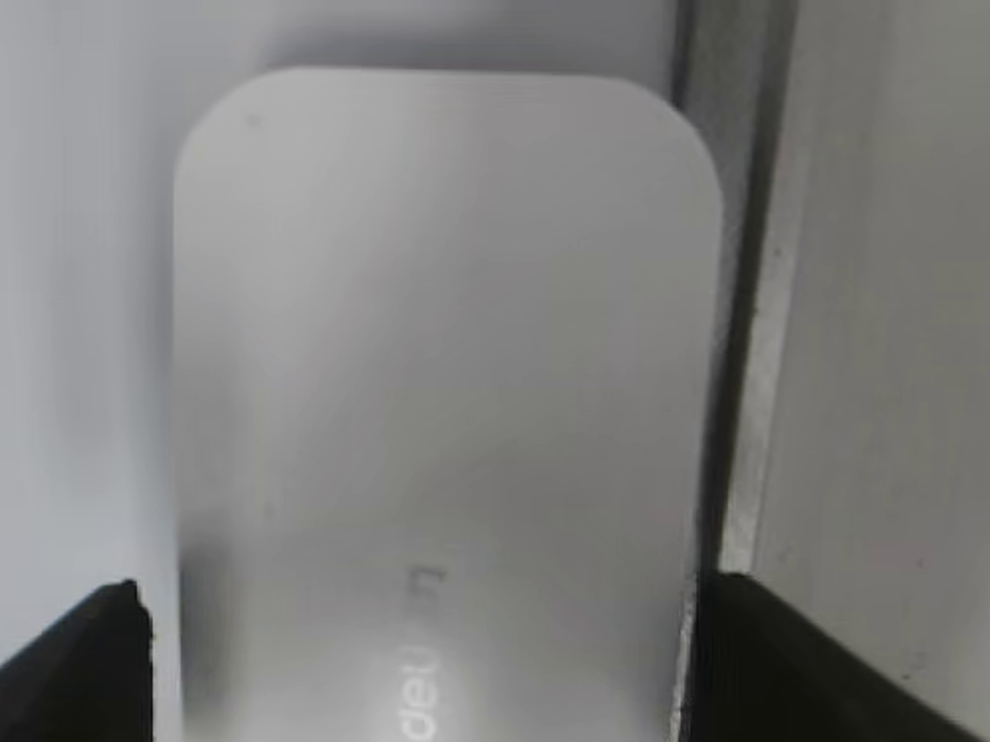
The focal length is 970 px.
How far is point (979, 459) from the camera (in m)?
0.147
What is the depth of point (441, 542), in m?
0.121
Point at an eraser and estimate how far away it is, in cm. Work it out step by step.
Position in the image: (443, 514)
Edge pixels: (179, 509), (697, 509)
Apparent size = 697 − 179 = 518 px
Physical size ≈ 6.5 cm
Depth = focal length × physical size / apparent size = 970 × 6.5 / 518 = 12.2 cm
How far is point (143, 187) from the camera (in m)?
0.144
